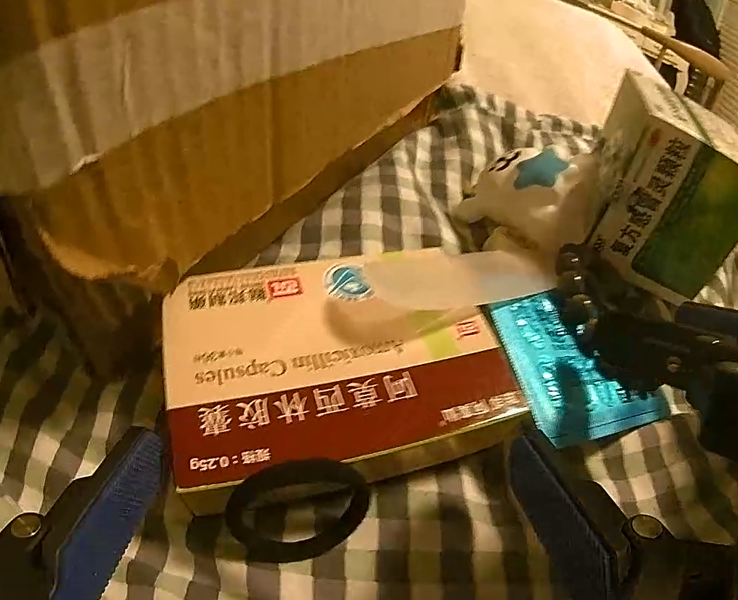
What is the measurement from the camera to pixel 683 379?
0.366ft

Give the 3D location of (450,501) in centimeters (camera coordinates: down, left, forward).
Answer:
(6.2, -2.6, 12.9)

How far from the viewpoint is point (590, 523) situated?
2.80 inches

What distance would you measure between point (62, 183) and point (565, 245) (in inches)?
7.54

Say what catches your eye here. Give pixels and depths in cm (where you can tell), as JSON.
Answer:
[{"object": "amoxicillin box", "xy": [324, 363], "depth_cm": 12.7}, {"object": "black hair tie", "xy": [298, 509]}, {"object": "big cardboard box", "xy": [207, 101], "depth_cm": 10.2}, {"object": "small white plush toy", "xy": [535, 188], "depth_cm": 18.5}]

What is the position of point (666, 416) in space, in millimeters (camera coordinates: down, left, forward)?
(48, -128, 157)

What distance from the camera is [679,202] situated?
167mm

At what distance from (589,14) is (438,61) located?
59.3cm

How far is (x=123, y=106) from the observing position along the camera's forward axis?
80 millimetres

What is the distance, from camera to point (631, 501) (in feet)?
0.45

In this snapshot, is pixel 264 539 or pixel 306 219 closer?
pixel 264 539

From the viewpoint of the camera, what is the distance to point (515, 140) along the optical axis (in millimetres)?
274

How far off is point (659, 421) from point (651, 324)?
0.06 m

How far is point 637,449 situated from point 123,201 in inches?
7.69

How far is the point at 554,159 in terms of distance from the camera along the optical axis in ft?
0.60

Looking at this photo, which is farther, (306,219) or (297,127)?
(306,219)

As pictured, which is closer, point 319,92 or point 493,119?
point 319,92

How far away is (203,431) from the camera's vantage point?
10.5 centimetres
